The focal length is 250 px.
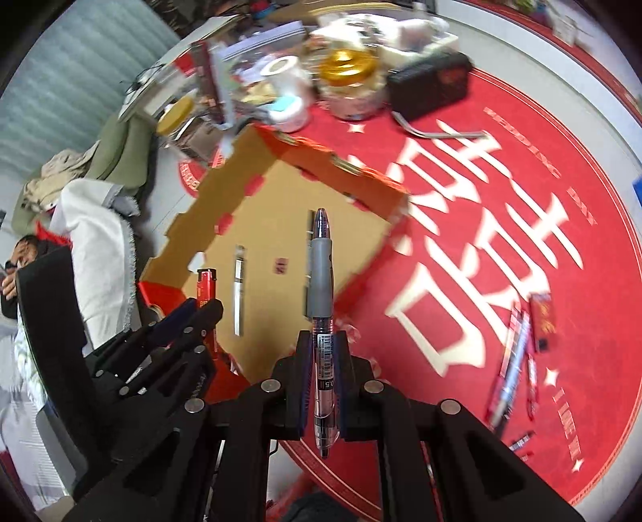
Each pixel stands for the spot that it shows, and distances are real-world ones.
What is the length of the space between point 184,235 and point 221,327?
0.15 m

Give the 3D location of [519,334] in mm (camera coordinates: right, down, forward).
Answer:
(215, 66, 203)

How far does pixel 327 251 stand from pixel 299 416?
80mm

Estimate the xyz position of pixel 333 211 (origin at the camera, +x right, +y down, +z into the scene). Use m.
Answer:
(0.013, -0.081, 0.313)

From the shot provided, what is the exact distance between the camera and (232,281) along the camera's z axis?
1.121 ft

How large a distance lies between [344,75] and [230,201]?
25.6 cm

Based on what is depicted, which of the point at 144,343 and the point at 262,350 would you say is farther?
the point at 262,350

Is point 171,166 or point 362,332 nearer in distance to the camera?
point 362,332

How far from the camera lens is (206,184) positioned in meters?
0.30

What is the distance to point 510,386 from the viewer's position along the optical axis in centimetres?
19.2

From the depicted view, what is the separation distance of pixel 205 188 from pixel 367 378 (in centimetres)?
32.7

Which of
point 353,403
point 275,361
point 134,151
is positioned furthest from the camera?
point 134,151

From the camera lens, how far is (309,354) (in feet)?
0.33

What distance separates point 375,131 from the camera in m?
0.33

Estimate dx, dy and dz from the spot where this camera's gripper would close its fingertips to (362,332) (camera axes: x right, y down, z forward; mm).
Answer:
(43, 29, 143)

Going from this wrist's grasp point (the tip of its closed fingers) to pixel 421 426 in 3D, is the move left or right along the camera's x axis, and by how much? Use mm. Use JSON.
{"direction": "right", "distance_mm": 28}

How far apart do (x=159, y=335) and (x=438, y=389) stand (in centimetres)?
27.3

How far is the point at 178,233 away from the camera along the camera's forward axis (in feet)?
1.02

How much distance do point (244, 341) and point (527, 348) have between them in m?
0.35

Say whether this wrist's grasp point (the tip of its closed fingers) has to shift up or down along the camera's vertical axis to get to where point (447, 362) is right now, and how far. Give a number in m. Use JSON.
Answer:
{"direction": "down", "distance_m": 0.060}

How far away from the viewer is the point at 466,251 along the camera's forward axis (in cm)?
25.2

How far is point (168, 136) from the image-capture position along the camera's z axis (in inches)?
15.69

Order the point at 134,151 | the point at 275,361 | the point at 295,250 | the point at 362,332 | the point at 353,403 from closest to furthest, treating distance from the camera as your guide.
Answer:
the point at 353,403 < the point at 362,332 < the point at 275,361 < the point at 295,250 < the point at 134,151

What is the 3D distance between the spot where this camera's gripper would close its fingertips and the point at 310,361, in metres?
0.03

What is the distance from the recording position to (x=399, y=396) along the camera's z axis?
6.7cm

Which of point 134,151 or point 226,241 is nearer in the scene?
point 226,241

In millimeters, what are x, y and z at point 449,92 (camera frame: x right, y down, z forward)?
(193, -279, 267)
